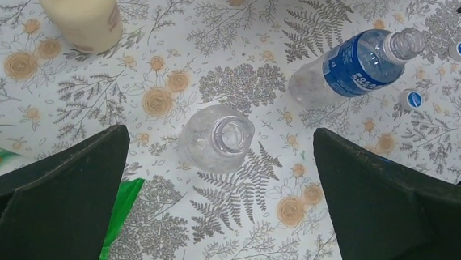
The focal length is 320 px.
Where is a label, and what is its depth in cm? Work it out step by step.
Location: (346, 76)
Edges: (339, 46), (364, 93)
Apparent span = sqrt((364 - 339)**2 + (93 - 46)**2) = 53 px
Actual span ~ 5.9 cm
Depth = focal length * actual span / apparent span = 320 * 5.9 / 53 = 35.6 cm
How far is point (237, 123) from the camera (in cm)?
23.8
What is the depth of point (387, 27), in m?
0.538
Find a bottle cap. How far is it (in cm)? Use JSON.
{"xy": [459, 51], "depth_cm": 54.1}
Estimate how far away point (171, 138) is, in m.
0.429
